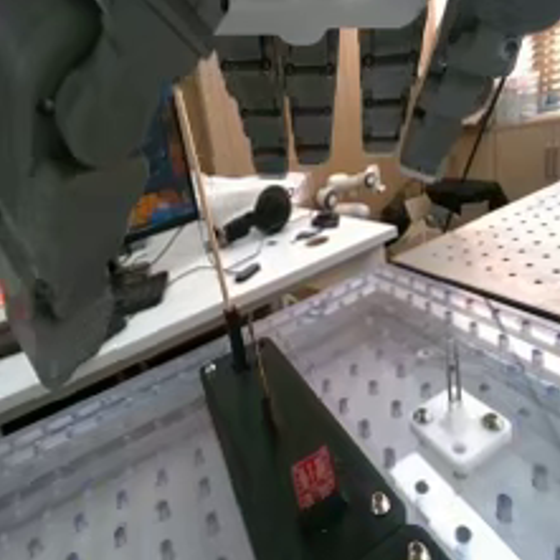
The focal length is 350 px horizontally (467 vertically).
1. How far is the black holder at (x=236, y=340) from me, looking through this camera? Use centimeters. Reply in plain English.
Looking through the camera, the black holder at (x=236, y=340) is about 29 cm away.
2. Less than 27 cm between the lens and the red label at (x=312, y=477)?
Yes.
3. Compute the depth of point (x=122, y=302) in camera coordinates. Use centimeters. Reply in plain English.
Point (x=122, y=302) sits 75 cm from the camera.
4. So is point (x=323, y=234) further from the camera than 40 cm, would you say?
Yes.
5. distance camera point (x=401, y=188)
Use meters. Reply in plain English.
Seen from the camera, point (x=401, y=188) lies at a depth of 3.11 m.
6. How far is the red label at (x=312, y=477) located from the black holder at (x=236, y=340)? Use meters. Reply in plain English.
The black holder at (x=236, y=340) lies at a distance from the red label at (x=312, y=477) of about 0.14 m.
